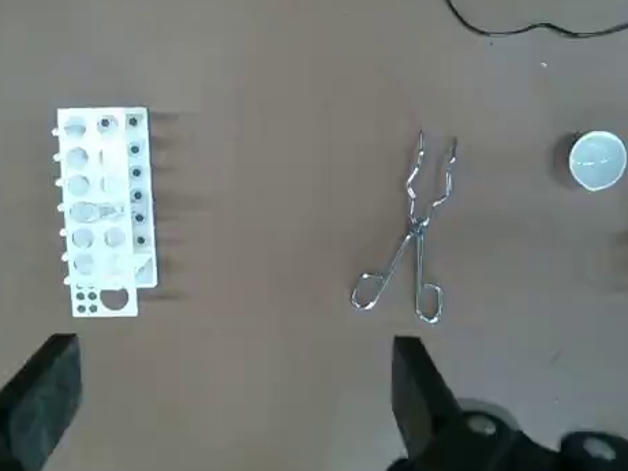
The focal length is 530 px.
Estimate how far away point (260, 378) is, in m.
0.670
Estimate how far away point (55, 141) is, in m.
0.637
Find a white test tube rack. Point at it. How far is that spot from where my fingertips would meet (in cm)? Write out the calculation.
Where the fingertips would meet: at (240, 343), depth ≈ 15.6 cm
White test tube rack: at (104, 212), depth ≈ 55.7 cm
Ahead = object depth - fingertip depth = 55.7 - 15.6 = 40.1 cm
Right of the fingertips ≈ -16.4 cm
Down from the fingertips ≈ -0.8 cm
Straight-line distance = √(ahead² + right² + down²) = √(40.1² + (-16.4)² + (-0.8)²) = 43.3 cm
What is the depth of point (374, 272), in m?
0.650
